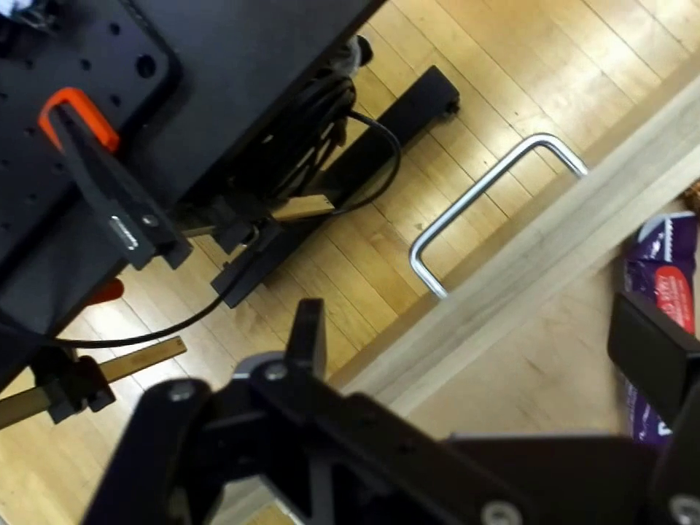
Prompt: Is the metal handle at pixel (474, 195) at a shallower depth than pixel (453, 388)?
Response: yes

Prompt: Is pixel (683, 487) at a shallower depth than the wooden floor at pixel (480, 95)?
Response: yes

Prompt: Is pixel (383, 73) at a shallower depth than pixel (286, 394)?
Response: no

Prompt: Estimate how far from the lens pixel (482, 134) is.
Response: Depth: 0.995 m.

